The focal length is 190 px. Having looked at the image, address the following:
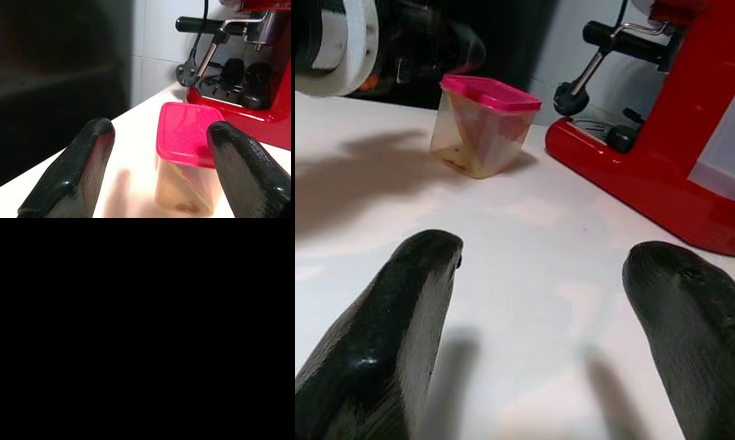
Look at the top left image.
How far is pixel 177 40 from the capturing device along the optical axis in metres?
0.53

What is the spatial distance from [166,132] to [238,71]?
1.125ft

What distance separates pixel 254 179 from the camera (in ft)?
0.20

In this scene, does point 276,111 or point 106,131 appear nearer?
point 106,131

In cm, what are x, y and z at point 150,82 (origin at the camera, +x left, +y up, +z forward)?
(-1.4, 9.0, 63.3)

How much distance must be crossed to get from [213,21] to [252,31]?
0.07 metres

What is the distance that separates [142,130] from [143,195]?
11.9 cm

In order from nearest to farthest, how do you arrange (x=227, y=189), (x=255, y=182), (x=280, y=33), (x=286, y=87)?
(x=255, y=182)
(x=227, y=189)
(x=286, y=87)
(x=280, y=33)

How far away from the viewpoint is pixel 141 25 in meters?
0.57

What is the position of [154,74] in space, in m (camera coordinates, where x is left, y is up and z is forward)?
(-0.028, 0.116, 0.612)

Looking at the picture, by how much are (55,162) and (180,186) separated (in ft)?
0.36

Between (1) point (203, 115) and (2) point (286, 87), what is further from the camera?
(2) point (286, 87)

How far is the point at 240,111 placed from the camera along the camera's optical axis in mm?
277

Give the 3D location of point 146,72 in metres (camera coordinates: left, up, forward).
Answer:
(-0.002, 0.126, 0.625)

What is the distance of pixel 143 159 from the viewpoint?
226mm

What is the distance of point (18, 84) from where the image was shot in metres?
0.29

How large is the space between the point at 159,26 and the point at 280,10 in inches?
14.17

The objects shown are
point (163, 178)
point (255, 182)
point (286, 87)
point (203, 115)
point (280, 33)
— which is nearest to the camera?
point (255, 182)

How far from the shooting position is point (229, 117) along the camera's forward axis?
282 millimetres

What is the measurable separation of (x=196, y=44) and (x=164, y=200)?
11.51 inches

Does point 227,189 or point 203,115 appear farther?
point 203,115

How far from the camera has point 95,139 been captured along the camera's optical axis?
0.246 ft

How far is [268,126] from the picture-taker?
10.22 inches
